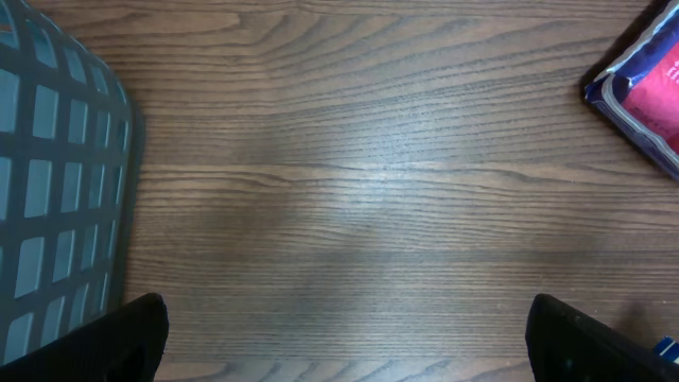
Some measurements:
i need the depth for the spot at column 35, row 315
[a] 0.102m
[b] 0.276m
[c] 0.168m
c
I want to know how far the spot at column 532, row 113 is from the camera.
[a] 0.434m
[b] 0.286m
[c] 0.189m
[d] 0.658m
b
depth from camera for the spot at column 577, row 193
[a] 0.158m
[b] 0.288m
b
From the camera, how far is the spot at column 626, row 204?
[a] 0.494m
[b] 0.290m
b
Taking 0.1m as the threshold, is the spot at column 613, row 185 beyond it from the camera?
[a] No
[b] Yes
b
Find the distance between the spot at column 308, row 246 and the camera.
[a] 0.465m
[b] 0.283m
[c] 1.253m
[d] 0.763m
b
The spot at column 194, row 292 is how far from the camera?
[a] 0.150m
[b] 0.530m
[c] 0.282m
c
